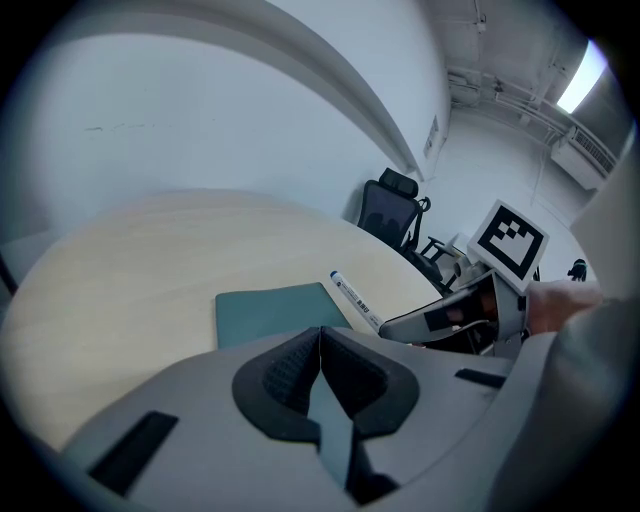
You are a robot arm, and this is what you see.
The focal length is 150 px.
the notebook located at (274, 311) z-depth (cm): 18.7
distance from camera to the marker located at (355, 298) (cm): 20.1
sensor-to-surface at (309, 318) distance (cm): 19.4
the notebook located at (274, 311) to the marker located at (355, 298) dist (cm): 11.0
